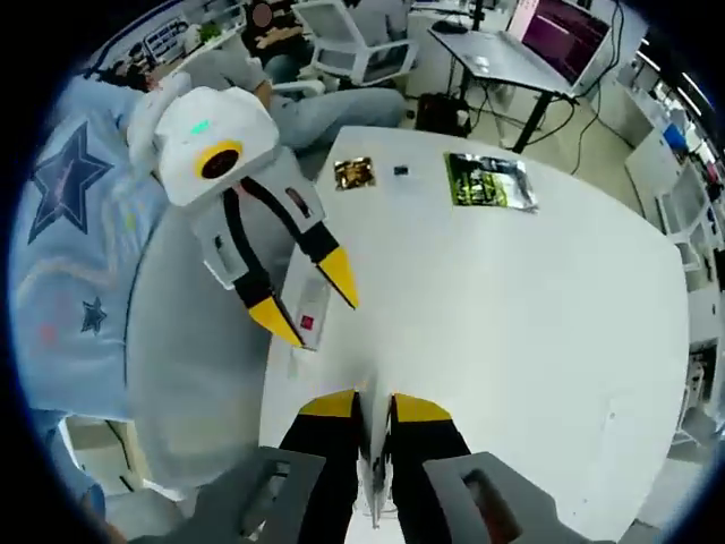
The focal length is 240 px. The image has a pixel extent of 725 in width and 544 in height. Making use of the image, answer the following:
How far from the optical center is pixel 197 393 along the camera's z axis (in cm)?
23.4

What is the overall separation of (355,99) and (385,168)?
598 mm

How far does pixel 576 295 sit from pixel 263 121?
438mm

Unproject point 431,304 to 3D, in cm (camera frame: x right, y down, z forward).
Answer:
(6.7, 2.5, 29.5)

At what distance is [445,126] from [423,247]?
4.501ft

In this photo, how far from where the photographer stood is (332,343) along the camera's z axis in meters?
0.29

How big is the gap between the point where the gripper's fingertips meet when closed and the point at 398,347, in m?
0.16

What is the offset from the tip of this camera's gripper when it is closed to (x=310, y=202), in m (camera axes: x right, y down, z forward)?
(-0.057, -0.112, 0.027)

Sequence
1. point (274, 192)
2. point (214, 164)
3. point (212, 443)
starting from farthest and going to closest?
point (212, 443)
point (274, 192)
point (214, 164)

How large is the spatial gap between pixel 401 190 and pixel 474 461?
0.35m

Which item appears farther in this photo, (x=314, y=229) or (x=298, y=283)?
(x=298, y=283)

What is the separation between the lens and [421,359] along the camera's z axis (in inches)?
10.97

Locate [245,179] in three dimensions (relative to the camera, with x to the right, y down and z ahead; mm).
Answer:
(-93, -73, 138)

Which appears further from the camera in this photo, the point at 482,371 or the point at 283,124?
the point at 283,124

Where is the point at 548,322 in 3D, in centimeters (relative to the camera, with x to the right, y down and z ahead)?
(24.9, 5.6, 28.1)

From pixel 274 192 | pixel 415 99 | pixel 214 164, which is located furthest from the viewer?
pixel 415 99

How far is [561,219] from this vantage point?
323 mm

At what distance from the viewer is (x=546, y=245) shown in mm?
311

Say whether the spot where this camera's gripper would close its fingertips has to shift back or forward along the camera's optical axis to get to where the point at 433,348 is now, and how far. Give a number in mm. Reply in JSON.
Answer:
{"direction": "forward", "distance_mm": 154}

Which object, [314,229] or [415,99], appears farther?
[415,99]

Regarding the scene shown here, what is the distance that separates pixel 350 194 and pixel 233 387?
0.33m

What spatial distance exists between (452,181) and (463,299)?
0.19m

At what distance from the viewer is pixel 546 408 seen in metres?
0.25

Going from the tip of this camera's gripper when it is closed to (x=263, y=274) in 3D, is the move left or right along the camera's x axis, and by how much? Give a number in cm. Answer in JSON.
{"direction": "left", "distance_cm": 9.0}

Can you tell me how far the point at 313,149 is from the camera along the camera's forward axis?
793mm

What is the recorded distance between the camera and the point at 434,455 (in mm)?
60

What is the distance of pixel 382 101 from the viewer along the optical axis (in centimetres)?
69.7
